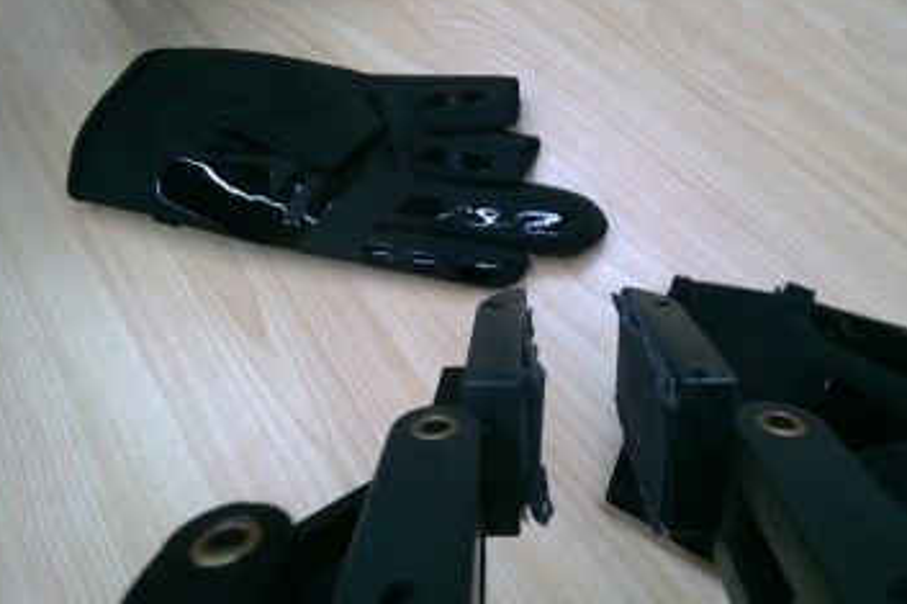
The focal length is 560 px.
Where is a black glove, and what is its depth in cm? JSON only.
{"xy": [327, 160], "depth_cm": 22.6}
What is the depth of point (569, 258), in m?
0.219
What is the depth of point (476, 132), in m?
0.236
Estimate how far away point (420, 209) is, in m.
0.217
